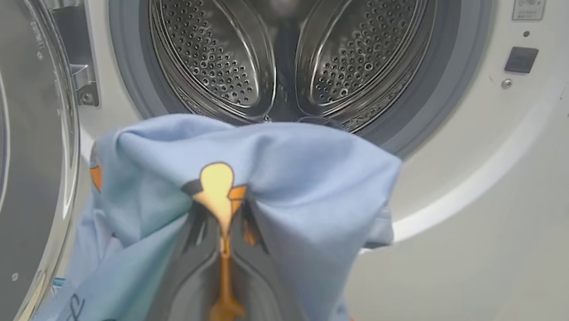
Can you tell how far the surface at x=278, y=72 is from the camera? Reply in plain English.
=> 686 millimetres.
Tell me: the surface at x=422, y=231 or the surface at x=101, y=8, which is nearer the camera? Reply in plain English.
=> The surface at x=101, y=8.
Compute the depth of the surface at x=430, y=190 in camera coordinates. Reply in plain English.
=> About 417 millimetres from the camera.
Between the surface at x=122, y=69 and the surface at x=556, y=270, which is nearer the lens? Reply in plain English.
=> The closer one is the surface at x=122, y=69.
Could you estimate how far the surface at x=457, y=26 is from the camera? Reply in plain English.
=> 340 millimetres or so.
